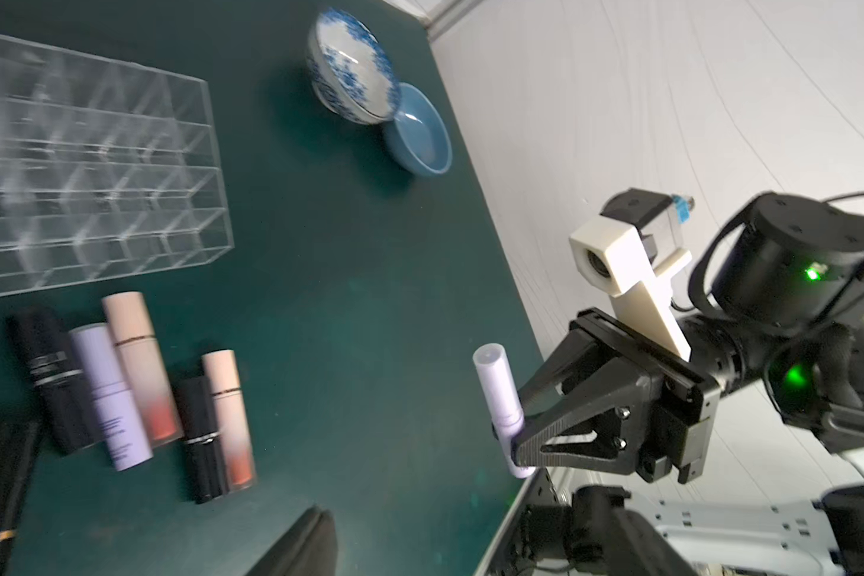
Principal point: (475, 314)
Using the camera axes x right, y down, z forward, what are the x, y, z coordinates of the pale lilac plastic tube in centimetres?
(1.0, 2.6, 19.2)
